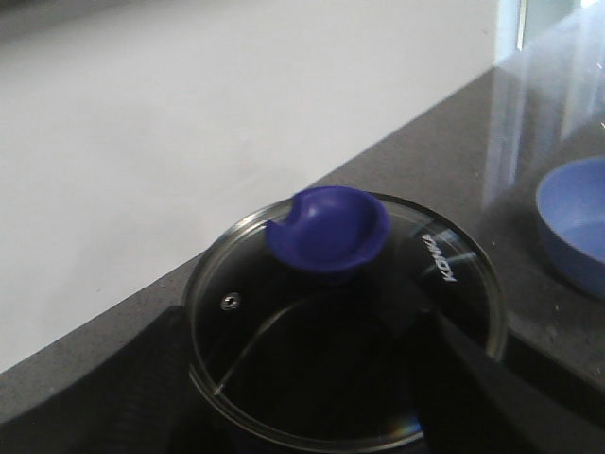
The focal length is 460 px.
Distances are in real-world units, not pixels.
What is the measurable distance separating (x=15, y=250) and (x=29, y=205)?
4.0 centimetres

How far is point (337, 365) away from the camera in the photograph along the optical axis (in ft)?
0.683

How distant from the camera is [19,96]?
1.126 feet

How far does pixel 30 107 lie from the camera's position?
0.350m

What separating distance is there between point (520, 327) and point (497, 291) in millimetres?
189

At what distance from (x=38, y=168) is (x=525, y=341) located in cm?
41.2

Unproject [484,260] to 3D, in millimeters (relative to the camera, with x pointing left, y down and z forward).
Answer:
(-96, 28, 249)

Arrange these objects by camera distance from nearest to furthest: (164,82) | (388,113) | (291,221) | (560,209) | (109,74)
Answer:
(291,221) → (109,74) → (164,82) → (560,209) → (388,113)

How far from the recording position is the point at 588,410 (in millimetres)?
328

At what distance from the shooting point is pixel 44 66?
34.7 centimetres

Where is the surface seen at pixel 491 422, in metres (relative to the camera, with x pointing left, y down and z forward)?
(-0.029, 0.033, 0.073)

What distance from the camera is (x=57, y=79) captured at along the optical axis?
35.5 cm

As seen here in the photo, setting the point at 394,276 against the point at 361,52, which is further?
the point at 361,52

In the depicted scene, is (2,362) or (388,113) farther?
(388,113)

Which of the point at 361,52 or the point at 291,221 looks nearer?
the point at 291,221

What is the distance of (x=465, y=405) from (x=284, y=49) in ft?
1.474

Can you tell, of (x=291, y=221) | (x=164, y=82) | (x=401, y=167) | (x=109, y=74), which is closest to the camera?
(x=291, y=221)

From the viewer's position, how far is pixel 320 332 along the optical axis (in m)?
0.220

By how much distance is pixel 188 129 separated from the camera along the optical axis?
0.445m

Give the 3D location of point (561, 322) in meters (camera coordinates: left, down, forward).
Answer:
(-0.214, 0.094, 0.390)

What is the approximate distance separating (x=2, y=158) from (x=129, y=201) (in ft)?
0.359

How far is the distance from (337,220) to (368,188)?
13.71 inches

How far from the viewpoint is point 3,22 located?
319 mm
